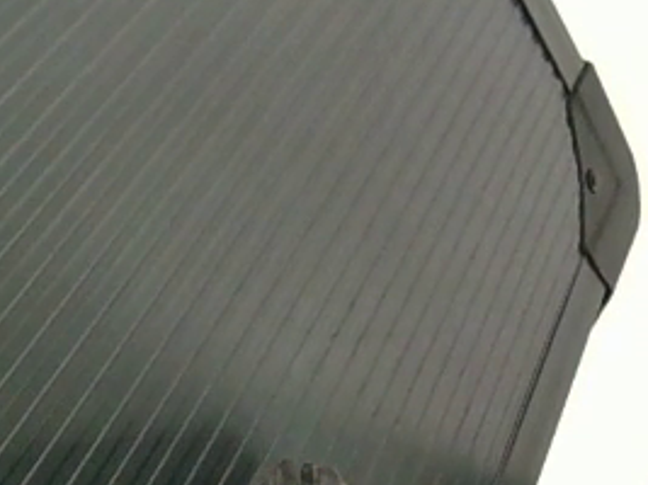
Which is closer to where the photo was taken from, the spot at pixel (624,481) or the spot at pixel (639,95)?
spot at pixel (624,481)
Please compute the straight-line distance between the spot at pixel (639,95) and the spot at pixel (535,49). Use cm.
11.7
Please determine how far apart the spot at pixel (610,478) and the spot at pixel (624,481) are. Use cm.
1.4
Work out how far the spot at pixel (535,49) is from the camera's viewpoint. Use cm.
42.6
What's the range from the camera to the spot at pixel (610,478)? Use cm.
42.8
